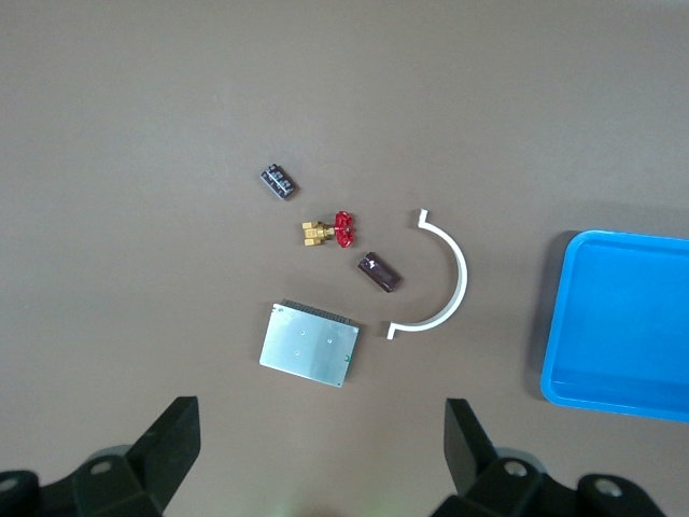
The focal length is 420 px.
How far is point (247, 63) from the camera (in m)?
0.600
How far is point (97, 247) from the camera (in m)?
0.655
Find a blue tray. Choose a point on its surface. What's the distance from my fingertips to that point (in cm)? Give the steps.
Where the fingertips would meet: pixel (321, 420), depth ≈ 16.4 cm
Blue tray: pixel (618, 344), depth ≈ 62.4 cm
Forward = object depth - fingertip depth = 62.4 - 16.4 = 46.0 cm
Right of the fingertips ≈ 41.8 cm
Down from the fingertips ≈ 6.0 cm
Straight-line distance = √(forward² + right² + down²) = √(46.0² + 41.8² + 6.0²) = 62.4 cm
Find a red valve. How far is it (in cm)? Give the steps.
Position in the image: (342, 220)
Edges: (343, 211), (343, 247)
Apparent size = 247 - 211 = 36 px
Real size ≈ 5.0 cm
Depth = focal length × real size / apparent size = 420 × 5.0 / 36 = 58.3 cm
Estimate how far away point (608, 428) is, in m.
0.646
